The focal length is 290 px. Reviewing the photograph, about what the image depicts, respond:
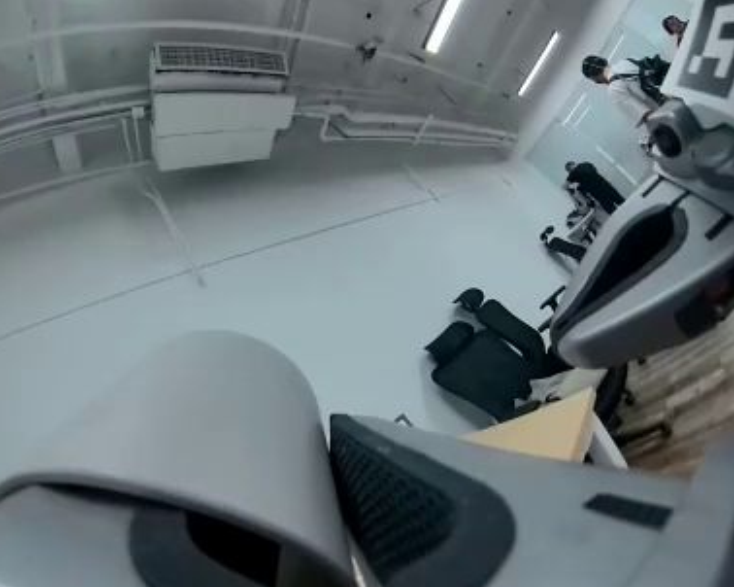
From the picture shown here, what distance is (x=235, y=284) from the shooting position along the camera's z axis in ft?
4.923

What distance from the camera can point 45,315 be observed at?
0.891 metres

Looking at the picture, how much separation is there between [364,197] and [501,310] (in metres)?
1.438

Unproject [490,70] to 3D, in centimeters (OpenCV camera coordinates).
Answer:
(217.3, -354.0, 403.3)

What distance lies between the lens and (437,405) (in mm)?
1646

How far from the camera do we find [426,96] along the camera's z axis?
3.780 metres

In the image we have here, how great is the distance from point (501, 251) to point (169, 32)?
3436mm

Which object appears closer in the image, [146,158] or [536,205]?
[146,158]

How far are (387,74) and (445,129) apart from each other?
1.002 metres

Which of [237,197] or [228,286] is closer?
[228,286]

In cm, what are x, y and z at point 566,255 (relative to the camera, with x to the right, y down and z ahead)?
(276.6, -48.2, 381.1)

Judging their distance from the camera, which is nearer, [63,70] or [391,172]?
[63,70]

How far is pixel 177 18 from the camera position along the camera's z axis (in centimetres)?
121.4

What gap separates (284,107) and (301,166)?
2.281 feet

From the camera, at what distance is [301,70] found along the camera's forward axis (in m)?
2.340

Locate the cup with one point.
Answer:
[195,449]

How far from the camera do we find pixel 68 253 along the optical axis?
1086 mm

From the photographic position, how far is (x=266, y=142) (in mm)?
1892
